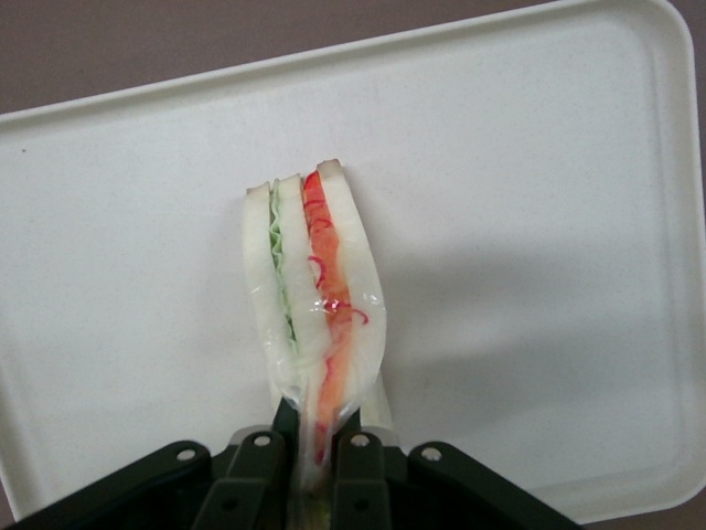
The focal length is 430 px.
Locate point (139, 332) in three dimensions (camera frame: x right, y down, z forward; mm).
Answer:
(-114, 33, 223)

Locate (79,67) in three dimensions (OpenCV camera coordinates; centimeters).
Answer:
(-13.4, -9.8, 20.6)

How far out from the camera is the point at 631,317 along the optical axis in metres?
0.223

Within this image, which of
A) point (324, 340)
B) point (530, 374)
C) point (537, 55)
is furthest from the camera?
point (530, 374)

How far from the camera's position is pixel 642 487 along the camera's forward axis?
0.777 ft

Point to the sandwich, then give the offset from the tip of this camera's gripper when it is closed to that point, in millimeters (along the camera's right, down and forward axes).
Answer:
(311, 304), offset (-3, -41, -19)

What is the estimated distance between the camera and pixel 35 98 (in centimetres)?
20.8

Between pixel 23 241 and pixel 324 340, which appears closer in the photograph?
pixel 324 340

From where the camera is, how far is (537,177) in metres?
0.213

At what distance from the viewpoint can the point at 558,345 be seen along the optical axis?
0.225 m

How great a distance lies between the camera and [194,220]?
0.215 meters

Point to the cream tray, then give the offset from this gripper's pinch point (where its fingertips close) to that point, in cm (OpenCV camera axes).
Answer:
(528, 220), offset (10.0, -7.8, 5.2)

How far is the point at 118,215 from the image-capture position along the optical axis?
0.214 metres

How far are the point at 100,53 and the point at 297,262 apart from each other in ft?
0.503

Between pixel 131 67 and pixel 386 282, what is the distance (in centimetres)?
16.3

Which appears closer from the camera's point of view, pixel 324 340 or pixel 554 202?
pixel 324 340

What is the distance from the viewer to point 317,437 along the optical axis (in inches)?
4.92

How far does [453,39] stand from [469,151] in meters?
0.053

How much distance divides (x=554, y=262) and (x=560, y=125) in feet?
0.222
